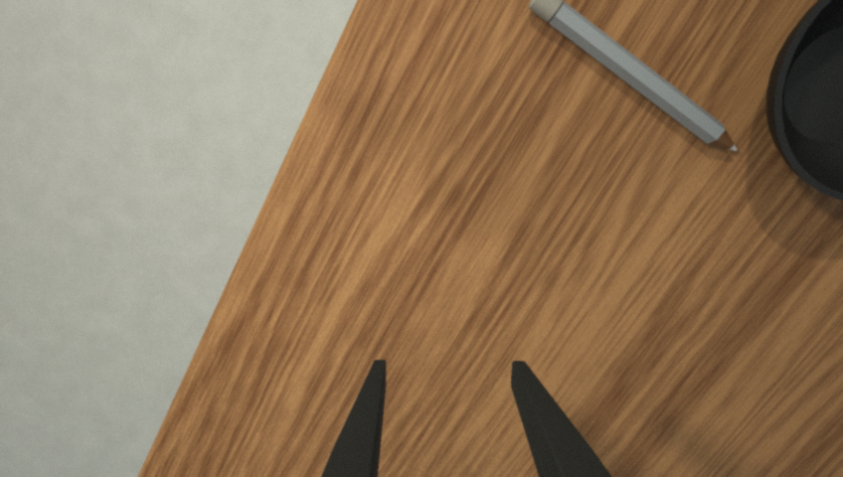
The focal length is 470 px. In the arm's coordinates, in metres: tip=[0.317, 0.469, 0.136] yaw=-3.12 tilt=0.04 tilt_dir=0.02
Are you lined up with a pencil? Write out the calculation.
Pencil: at (632, 71)
Spot straight below the gripper: (442, 258)
Error right in the picture ~ 0.083 m
Error up in the picture ~ 0.094 m
Picture right, in the arm's axes = (cos(yaw), sin(yaw)) = (cos(-3.12), sin(-3.12)) = (-1.000, -0.022)
Picture up, in the arm's axes = (-sin(yaw), cos(yaw)) = (0.022, -1.000)
Move = error right * picture right + error up * picture up = 0.083 * (-1.000, -0.022) + 0.094 * (0.022, -1.000) = (-0.081, -0.096) m
Goal = tip + move = (0.317, 0.469) + (-0.081, -0.096) = (0.236, 0.373) m
Distance to move = sqrt((-0.081)**2 + (-0.096)**2) = 0.126 m
Lined up (within 0.02 m)? 0.126 >= 0.02, so no
